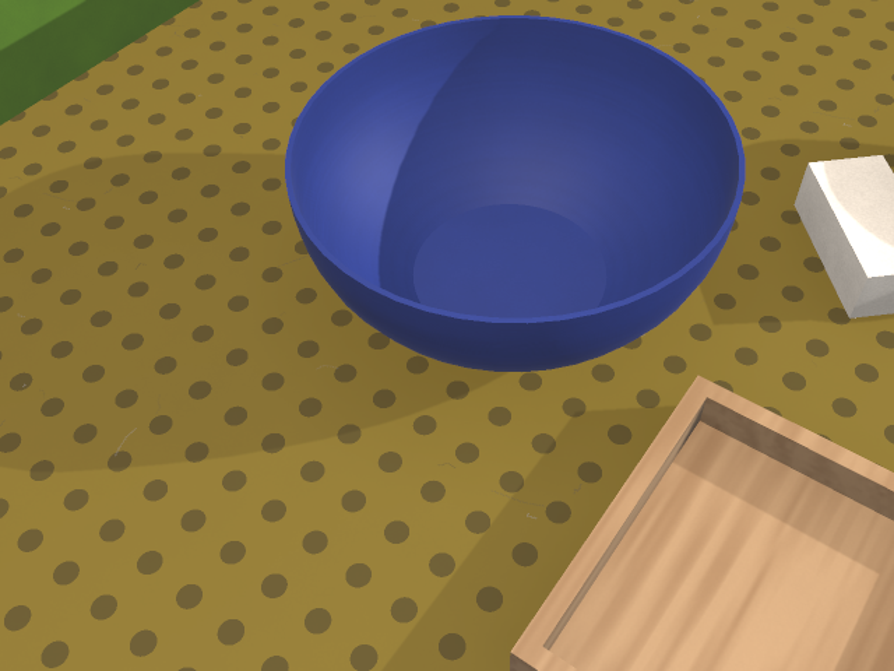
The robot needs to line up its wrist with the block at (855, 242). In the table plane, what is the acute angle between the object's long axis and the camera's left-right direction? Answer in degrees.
83

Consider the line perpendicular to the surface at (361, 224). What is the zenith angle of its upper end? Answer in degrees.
45

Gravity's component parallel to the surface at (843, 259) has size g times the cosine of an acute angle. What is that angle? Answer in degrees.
0

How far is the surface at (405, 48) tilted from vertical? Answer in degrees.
2

